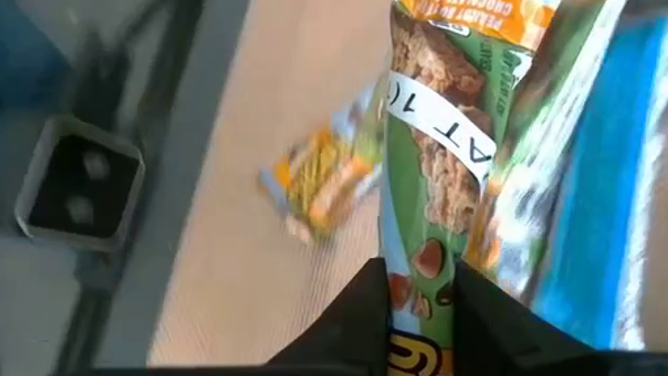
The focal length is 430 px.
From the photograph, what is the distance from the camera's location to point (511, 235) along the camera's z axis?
0.137 m

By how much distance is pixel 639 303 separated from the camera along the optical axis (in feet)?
0.446

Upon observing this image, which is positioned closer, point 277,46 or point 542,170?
point 542,170

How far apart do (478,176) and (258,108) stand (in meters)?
0.137

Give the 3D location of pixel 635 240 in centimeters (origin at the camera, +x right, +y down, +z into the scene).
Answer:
(9.4, 1.6, 12.4)

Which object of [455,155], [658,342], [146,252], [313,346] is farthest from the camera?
[146,252]

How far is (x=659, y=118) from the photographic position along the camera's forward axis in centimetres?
13.1

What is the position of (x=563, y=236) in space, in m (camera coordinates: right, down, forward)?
(0.077, 0.016, 0.136)

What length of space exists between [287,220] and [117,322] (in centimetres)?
9.1

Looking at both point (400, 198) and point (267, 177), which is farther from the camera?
point (267, 177)

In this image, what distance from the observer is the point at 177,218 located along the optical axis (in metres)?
0.199

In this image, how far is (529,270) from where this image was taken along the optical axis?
0.141m

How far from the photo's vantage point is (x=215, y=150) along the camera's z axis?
0.665 ft

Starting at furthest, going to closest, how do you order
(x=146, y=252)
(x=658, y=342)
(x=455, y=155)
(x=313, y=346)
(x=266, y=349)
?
(x=146, y=252), (x=266, y=349), (x=658, y=342), (x=455, y=155), (x=313, y=346)

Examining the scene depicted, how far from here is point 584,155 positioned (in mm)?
138

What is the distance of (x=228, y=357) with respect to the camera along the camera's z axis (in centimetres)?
17.6

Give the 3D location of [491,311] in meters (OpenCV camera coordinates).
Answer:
(0.027, 0.021, 0.071)

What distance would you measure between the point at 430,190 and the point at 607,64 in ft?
0.331

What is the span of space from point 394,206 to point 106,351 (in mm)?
169

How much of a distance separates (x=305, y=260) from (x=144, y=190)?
0.268ft

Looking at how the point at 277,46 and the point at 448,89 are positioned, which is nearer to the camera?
the point at 448,89

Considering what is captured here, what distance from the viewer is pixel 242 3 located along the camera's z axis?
0.220 metres
